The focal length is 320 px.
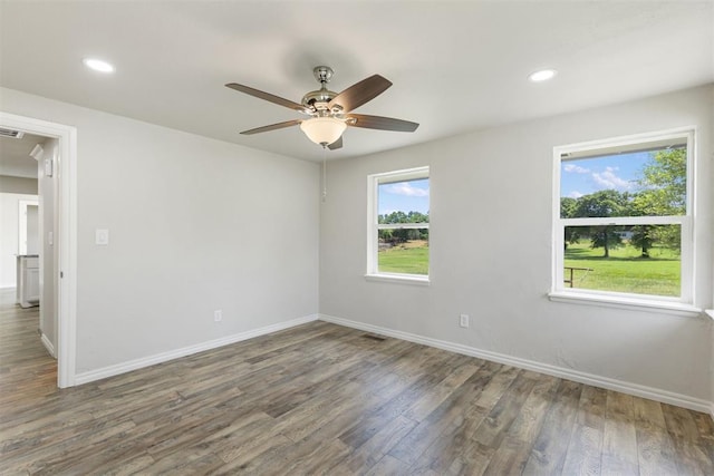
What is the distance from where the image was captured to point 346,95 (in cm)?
175

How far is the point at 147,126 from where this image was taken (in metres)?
3.11

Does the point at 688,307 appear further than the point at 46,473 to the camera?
Yes

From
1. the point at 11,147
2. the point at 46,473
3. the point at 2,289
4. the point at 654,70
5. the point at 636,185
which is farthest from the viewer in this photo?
the point at 2,289

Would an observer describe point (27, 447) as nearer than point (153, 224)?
Yes

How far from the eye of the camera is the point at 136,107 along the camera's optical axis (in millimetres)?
2727

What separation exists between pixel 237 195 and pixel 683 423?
14.5 feet

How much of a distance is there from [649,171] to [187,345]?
462cm

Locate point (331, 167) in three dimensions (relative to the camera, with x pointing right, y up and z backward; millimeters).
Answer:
(-372, 1042, -4723)

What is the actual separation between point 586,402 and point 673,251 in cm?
138

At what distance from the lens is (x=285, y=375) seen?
9.62 feet

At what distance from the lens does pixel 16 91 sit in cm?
241

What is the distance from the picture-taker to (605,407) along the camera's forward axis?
2381 mm

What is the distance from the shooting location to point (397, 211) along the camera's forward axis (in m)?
4.25

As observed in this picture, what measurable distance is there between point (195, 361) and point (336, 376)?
148 cm

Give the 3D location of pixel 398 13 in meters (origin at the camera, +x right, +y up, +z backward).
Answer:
(0.21, 1.11, -1.58)

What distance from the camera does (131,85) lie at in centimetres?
232

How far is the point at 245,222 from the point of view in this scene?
3.94 metres

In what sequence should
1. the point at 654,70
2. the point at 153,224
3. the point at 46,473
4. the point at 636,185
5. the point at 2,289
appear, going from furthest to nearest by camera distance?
the point at 2,289
the point at 153,224
the point at 636,185
the point at 654,70
the point at 46,473

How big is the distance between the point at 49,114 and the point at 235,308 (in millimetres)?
2472

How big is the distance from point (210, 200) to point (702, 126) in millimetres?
4390

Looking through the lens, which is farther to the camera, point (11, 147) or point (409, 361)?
point (11, 147)

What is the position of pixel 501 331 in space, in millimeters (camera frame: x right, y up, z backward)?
(1463, -949, -3227)
